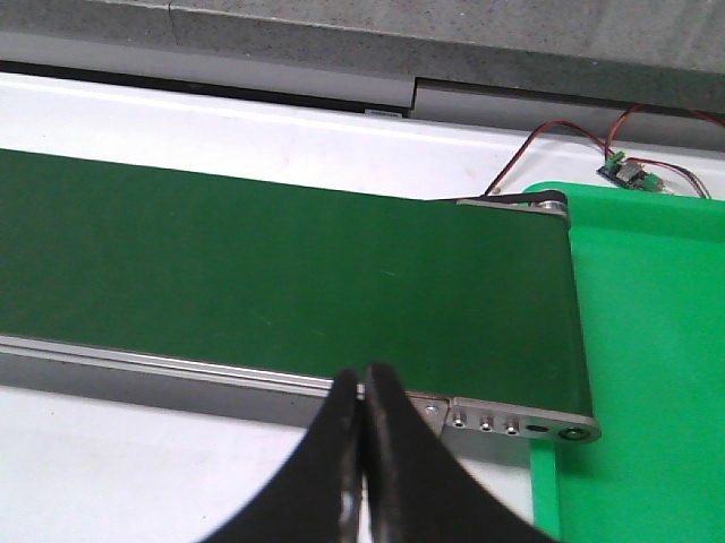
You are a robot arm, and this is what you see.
Q: How do the surface at (585, 98) and the surface at (555, 499) compare, which is closer to the camera?
A: the surface at (555, 499)
Q: I'd like to know the distance between the surface at (585, 98) and the surface at (463, 114).
A: roughly 11.3 cm
Q: Distance from the surface at (555, 499) to the surface at (215, 436)?
A: roughly 20.5 cm
